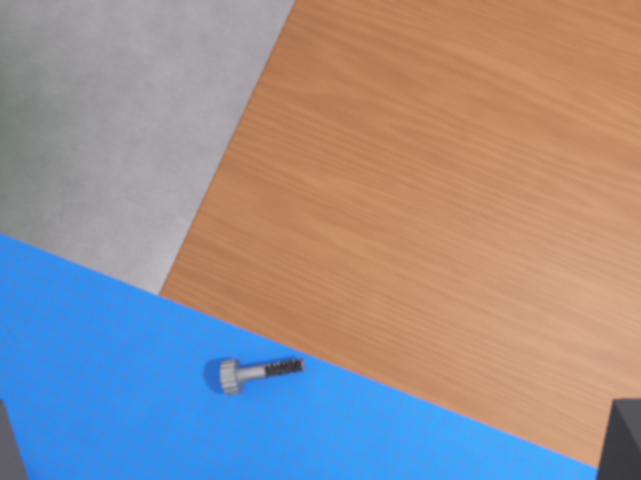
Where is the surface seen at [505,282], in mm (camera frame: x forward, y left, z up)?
(431, -128, -29)

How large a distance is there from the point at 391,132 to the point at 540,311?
0.163 meters

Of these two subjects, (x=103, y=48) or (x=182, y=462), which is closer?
(x=182, y=462)

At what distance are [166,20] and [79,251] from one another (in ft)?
1.517

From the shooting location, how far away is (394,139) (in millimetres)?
455

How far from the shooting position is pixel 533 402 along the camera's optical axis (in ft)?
1.375

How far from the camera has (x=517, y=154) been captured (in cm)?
44.1

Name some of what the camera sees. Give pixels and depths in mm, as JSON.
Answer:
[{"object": "bolt", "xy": [255, 372], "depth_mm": 430}]

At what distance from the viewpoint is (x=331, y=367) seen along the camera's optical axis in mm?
440

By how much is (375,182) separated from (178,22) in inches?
35.68

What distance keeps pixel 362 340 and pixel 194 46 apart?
0.923m

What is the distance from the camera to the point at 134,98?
1213 mm

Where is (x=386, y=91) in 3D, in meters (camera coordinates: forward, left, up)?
(0.460, -0.048, 0.109)

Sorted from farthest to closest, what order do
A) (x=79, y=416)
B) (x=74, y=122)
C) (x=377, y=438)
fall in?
1. (x=74, y=122)
2. (x=79, y=416)
3. (x=377, y=438)

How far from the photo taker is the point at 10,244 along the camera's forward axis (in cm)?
48.3

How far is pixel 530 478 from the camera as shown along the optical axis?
0.413 metres

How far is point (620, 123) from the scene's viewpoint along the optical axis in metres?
0.434

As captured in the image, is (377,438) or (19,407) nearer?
(377,438)
